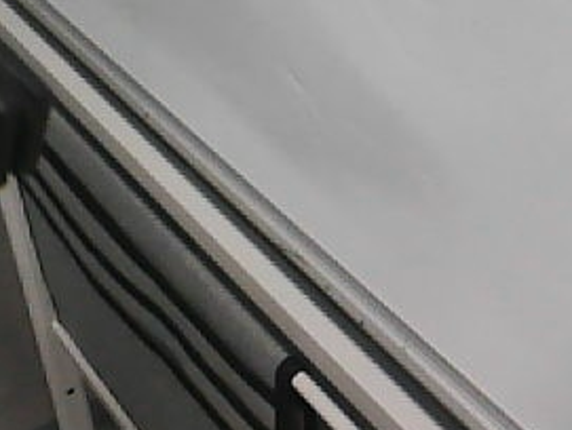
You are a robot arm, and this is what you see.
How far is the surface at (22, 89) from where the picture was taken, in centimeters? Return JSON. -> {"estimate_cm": 20.0}
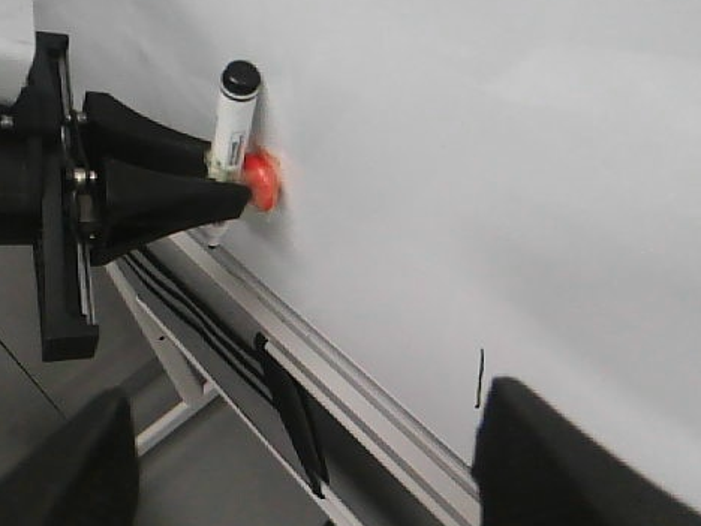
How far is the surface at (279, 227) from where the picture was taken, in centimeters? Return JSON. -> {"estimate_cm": 37.7}
